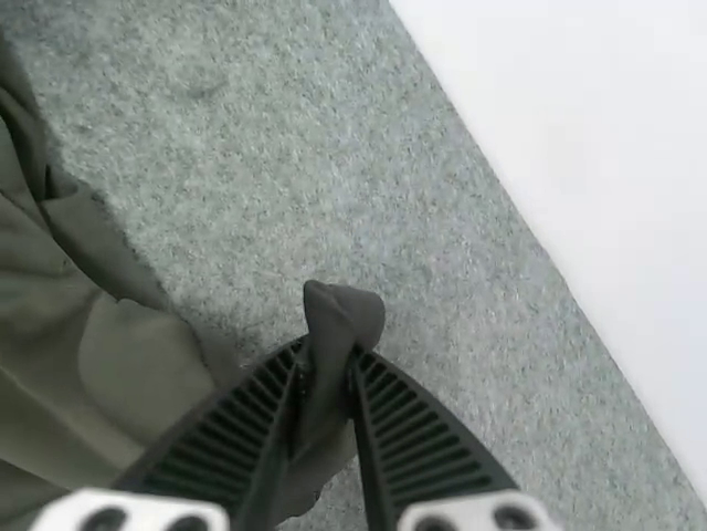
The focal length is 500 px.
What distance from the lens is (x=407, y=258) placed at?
290 mm

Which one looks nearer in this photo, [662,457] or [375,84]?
[375,84]

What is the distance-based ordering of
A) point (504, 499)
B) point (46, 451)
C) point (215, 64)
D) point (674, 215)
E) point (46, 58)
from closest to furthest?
point (504, 499)
point (46, 451)
point (46, 58)
point (215, 64)
point (674, 215)

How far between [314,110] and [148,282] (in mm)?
126

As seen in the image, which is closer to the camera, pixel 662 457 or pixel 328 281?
pixel 328 281

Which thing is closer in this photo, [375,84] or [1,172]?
[1,172]

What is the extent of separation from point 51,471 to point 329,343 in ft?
0.365

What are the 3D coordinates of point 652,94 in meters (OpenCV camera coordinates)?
(0.150, -0.090, 0.261)

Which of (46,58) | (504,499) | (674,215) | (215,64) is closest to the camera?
(504,499)

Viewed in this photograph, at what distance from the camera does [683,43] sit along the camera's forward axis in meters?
0.239

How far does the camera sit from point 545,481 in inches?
12.77

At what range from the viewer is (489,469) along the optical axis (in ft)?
0.280

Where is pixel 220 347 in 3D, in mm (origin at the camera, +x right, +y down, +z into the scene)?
(-65, 37, 224)

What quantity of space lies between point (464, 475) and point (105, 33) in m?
0.231

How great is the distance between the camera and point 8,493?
164 millimetres

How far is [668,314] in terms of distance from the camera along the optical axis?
1.109 ft

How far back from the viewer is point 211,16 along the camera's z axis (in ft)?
0.808

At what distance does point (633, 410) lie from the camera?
0.389 m

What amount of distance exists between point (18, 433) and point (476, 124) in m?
0.296

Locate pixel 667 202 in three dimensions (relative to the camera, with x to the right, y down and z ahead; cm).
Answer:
(17.7, -3.7, 29.2)

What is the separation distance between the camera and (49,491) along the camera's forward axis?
0.170 metres

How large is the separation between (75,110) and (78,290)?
3.18 inches

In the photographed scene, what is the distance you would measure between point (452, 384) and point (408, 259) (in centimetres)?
7.8
